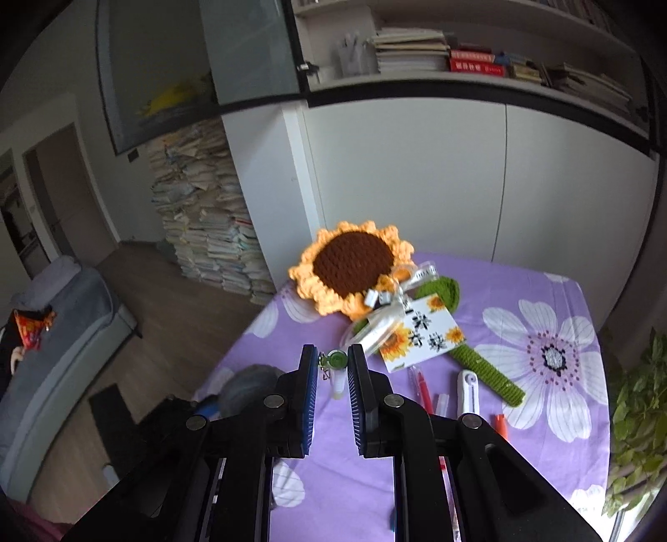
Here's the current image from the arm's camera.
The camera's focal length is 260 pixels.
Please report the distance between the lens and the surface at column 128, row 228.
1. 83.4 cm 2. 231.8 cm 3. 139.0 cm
2.

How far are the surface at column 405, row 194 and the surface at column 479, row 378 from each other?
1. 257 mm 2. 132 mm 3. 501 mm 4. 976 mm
3.

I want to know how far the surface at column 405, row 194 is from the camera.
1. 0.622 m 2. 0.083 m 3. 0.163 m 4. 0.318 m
1.

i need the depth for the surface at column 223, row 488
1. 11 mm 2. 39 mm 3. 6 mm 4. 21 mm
2.

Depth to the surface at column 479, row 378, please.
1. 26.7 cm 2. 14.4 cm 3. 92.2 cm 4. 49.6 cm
1.

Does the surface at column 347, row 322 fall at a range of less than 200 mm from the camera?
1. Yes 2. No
2.

